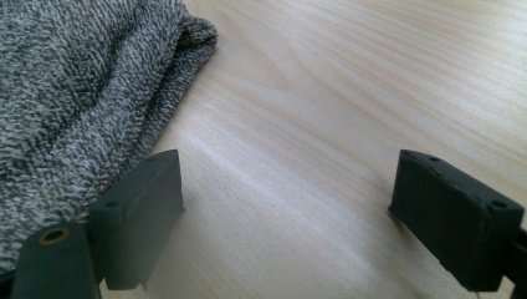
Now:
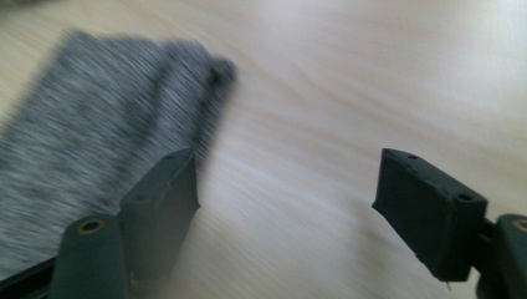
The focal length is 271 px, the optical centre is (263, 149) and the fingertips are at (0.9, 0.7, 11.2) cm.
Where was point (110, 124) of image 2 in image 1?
[50, 76]
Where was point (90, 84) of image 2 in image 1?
[38, 25]
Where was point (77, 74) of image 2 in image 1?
[27, 11]
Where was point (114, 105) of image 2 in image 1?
[58, 52]
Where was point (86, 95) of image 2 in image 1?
[29, 36]
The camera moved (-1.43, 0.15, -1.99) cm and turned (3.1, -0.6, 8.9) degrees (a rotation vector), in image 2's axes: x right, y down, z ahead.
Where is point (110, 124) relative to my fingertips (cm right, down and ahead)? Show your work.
Match in image 1: (50, 76)
Lens distortion: small
With the camera's turn undone = (50, 76) rotated by (-3.1, 0.6, -8.9) degrees = (49, 125)
Shift in x = 49 − 110 = -61 px
Pixels from centre = 49 − 263 = -214 px
Depth = (focal length × move right − pixels from centre × move ahead) ÷ shift = (271 × (-1.43) − (-214) × (-1.99)) ÷ (-61) = (-387.53 − 425.86) ÷ (-61) = -813.39 ÷ (-61) = 13.3 cm
Right of the camera = (x − centre x) × depth ÷ focal length = (110 − 263) × 13.3 ÷ 271 = -7.5 cm
Down from the camera = (y − centre y) × depth ÷ focal length = (124 − 149) × 13.3 ÷ 271 = -1.2 cm
From the fingertips = (right, down, depth) − fingertips = (-7.5, -1.2, 13.3) − (0.9, 0.7, 11.2) = (-8.4, -1.9, 2.1) cm
Would closing now pinch that exact spot? no
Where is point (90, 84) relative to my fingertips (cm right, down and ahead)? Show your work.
Match in image 1: (38, 25)
Lens distortion: small
With the camera's turn undone = (38, 25) rotated by (-3.1, 0.6, -8.9) degrees = (32, 78)
Shift in x = 32 − 90 = -58 px
Pixels from centre = 32 − 263 = -231 px
Depth = (focal length × move right − pixels from centre × move ahead) ÷ shift = (271 × (-1.43) − (-231) × (-1.99)) ÷ (-58) = (-387.53 − 459.69) ÷ (-58) = -847.22 ÷ (-58) = 14.6 cm
Right of the camera = (x − centre x) × depth ÷ focal length = (90 − 263) × 14.6 ÷ 271 = -9.3 cm
Down from the camera = (y − centre y) × depth ÷ focal length = (84 − 149) × 14.6 ÷ 271 = -3.5 cm
From the fingertips = (right, down, depth) − fingertips = (-9.3, -3.5, 14.6) − (0.9, 0.7, 11.2) = (-10.2, -4.2, 3.4) cm
Would closing now pinch that exact spot? no
